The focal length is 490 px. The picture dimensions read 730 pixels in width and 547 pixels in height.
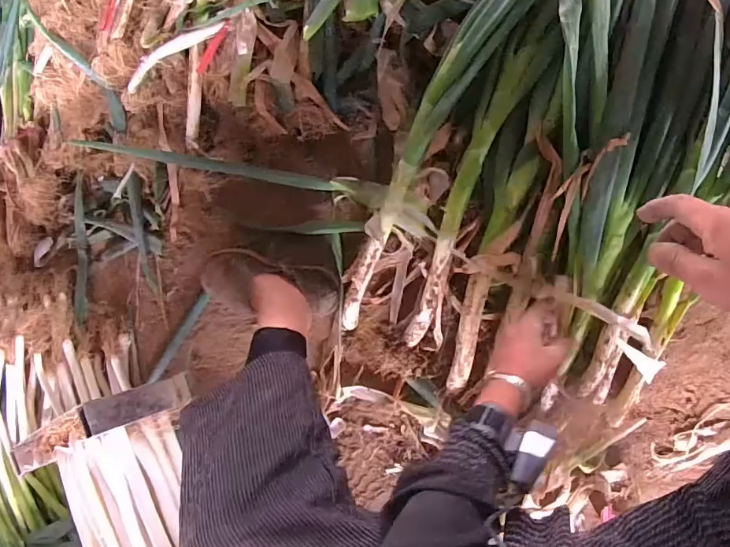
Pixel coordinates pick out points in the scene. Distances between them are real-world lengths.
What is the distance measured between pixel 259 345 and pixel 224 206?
1.042 feet

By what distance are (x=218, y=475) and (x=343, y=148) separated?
518 millimetres

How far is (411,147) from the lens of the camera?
621 mm

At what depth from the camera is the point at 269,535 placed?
1.329ft

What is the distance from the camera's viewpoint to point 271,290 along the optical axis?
0.67 metres

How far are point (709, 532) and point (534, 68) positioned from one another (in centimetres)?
55.6

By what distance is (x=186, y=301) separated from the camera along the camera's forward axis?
33.08 inches

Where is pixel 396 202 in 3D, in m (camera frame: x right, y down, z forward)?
(0.039, -0.094, 0.647)

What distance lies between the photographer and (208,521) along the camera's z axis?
1.374 feet

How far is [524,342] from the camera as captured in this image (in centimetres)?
49.5

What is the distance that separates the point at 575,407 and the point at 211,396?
474 mm

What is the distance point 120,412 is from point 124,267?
0.48 meters

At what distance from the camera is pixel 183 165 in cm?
83.0

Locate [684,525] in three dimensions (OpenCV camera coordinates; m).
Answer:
(0.271, 0.221, 0.314)

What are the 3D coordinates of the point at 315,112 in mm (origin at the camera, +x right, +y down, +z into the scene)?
(-89, -250, 734)

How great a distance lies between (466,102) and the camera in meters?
0.61

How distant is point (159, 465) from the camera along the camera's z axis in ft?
1.96
